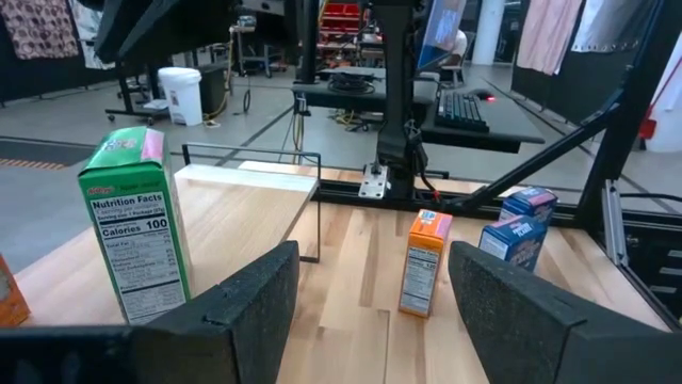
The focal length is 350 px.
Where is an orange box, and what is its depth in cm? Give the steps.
Position in the image: (429, 229)
Endpoints: (410, 313), (434, 212)
Span in the image = sqrt((434 - 410)^2 + (313 - 212)^2) = 104 px
Actual span: about 13.6 cm
Distance = focal length * actual span / span in the image = 350 * 13.6 / 104 = 45.8 cm
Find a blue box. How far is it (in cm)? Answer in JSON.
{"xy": [513, 238], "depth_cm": 40.6}
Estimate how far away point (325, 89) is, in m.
1.114
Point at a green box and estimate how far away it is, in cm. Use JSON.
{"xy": [126, 181], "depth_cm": 18.8}
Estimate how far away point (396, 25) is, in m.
0.518
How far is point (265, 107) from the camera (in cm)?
477.6
